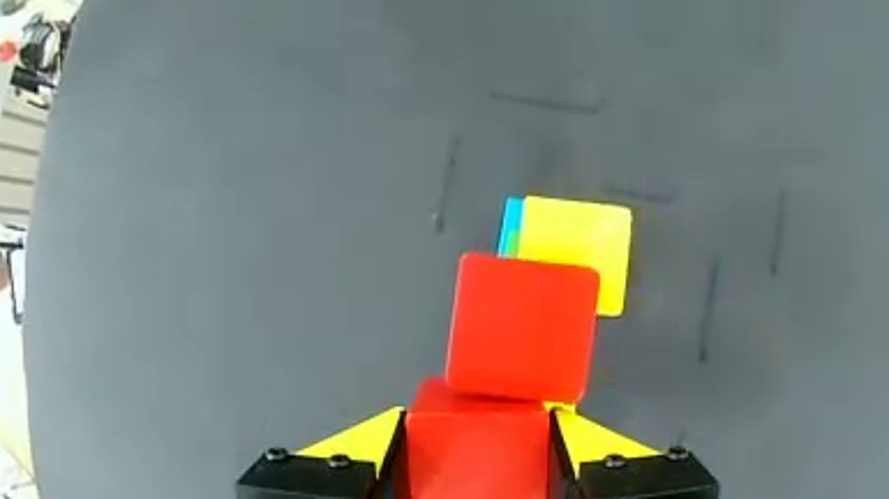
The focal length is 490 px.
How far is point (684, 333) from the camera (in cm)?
21.2
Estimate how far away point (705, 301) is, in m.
0.211
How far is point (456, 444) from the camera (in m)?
0.096
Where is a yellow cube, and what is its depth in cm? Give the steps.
Location: (569, 232)
Opposite edges: (516, 250), (626, 261)
Size in pixels = √((626 − 516)² + (261 − 250)²) = 111 px
Physical size ≈ 3.1 cm
Distance from the camera = focal length × physical size / size in pixels = 490 × 3.1 / 111 = 13.7 cm
